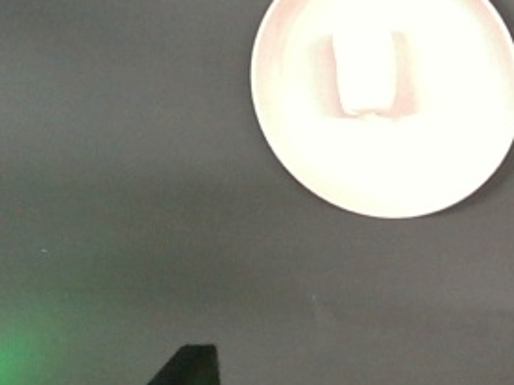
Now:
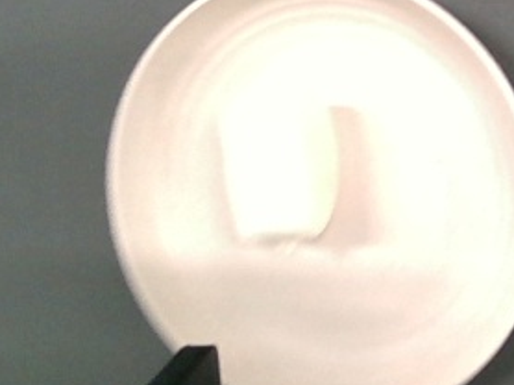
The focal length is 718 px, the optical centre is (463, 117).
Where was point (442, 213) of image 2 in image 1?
[458, 95]
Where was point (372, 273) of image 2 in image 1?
[415, 130]
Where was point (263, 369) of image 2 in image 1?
[349, 188]
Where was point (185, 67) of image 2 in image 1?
[297, 7]
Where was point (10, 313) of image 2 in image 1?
[171, 162]
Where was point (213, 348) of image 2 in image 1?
on the gripper
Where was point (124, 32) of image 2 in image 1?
out of view
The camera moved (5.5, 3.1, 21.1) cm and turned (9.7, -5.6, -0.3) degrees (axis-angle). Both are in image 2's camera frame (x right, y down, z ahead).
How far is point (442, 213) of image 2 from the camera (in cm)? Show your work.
In image 1: (458, 95)
Lens distortion: small
With the camera's turn undone = (458, 95) rotated by (-9.7, 5.6, 0.3) degrees = (529, 218)
Parallax in x = 529 - 442 = 87 px
Pixels from centre = 529 - 463 = 66 px
Depth = (focal length × move right - pixels from centre × move ahead) / parallax = (718 × 5.5 - 66 × 21.1) / 87 = (3949 - 1392.6) / 87 = 2556.4 / 87 = 29.4 cm
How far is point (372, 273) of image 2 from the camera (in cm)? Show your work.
In image 1: (415, 130)
Lens distortion: small
With the camera's turn undone = (415, 130) rotated by (-9.7, 5.6, 0.3) degrees = (485, 253)
Parallax in x = 485 - 372 = 113 px
Pixels from centre = 485 - 463 = 22 px
Depth = (focal length × move right - pixels from centre × move ahead) / parallax = (718 × 5.5 - 22 × 21.1) / 113 = (3949 - 464.2) / 113 = 3484.8 / 113 = 30.8 cm
